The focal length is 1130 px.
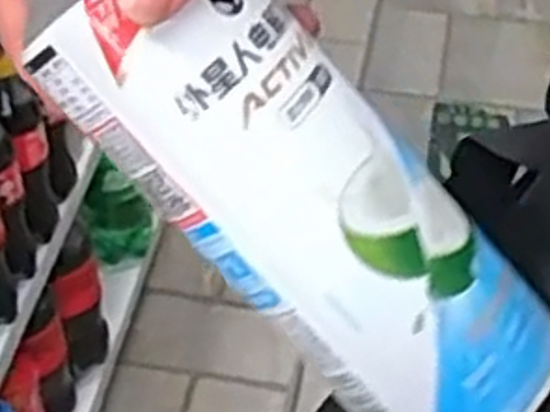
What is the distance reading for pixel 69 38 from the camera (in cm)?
29.4

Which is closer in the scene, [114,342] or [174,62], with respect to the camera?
[174,62]

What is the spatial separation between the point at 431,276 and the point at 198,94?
0.08 m

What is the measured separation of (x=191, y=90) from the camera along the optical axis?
29.6 centimetres

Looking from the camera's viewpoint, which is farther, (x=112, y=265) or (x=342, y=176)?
(x=112, y=265)

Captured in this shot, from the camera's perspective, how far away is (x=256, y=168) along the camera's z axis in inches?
11.96

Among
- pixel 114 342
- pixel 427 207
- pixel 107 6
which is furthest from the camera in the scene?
pixel 114 342

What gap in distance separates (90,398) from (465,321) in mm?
1305

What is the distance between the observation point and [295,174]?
307mm

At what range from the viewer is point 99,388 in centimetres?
162.6

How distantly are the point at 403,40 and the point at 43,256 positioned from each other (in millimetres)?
1399

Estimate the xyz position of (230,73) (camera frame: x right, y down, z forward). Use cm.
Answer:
(-1.2, -3.5, 29.8)

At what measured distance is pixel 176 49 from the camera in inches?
11.54

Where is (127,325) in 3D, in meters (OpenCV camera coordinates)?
(-0.224, 0.182, 1.716)

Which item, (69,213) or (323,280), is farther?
(69,213)

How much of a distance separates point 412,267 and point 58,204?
1032mm

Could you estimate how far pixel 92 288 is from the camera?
147.9cm

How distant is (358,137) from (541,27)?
2.23m

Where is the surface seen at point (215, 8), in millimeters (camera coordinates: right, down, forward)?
(-16, -52, 298)

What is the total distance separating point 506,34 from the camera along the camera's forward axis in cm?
240.5

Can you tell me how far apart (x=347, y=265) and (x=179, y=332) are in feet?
4.80

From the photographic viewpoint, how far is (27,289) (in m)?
1.21

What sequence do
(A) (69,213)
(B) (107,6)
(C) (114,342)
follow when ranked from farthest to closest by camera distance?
(C) (114,342), (A) (69,213), (B) (107,6)
